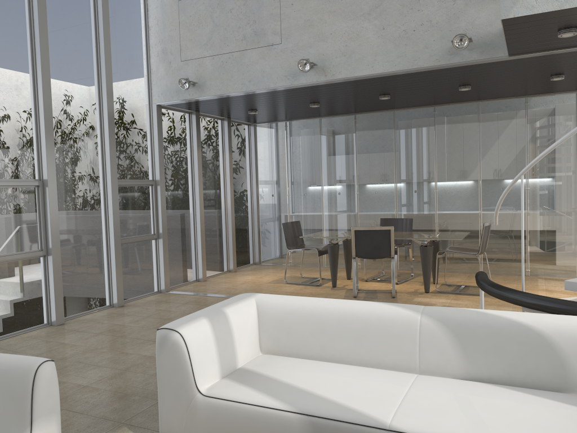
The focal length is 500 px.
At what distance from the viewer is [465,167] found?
7900 millimetres

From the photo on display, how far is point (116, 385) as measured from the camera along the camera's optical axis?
3746mm

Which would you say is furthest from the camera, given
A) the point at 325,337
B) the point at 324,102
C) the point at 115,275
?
the point at 324,102

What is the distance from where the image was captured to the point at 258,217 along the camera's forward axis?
965 centimetres

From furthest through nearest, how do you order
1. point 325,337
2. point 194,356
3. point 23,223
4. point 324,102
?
point 324,102, point 23,223, point 325,337, point 194,356

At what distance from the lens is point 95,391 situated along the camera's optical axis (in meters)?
3.65

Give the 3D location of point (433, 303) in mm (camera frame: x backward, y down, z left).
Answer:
(-6041, 1046, -1747)

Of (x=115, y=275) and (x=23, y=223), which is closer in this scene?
(x=23, y=223)

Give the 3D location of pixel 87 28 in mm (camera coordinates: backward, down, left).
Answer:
(-6096, -2292, 2457)

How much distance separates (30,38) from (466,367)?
5.38 meters

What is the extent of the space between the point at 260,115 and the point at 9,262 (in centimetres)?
465

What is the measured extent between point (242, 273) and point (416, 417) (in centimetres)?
661

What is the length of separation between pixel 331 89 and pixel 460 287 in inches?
126

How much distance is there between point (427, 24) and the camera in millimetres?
5361

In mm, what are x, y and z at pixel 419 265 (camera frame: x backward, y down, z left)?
(-8298, 809, -2176)

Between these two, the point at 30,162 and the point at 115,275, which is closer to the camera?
the point at 30,162

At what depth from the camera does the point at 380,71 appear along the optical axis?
5.62 meters

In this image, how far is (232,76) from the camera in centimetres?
646

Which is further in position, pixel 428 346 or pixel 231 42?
pixel 231 42

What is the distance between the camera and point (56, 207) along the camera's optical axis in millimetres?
5559

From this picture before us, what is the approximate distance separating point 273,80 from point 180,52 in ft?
4.99

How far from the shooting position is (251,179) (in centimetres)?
959

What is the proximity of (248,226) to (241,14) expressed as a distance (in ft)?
13.8
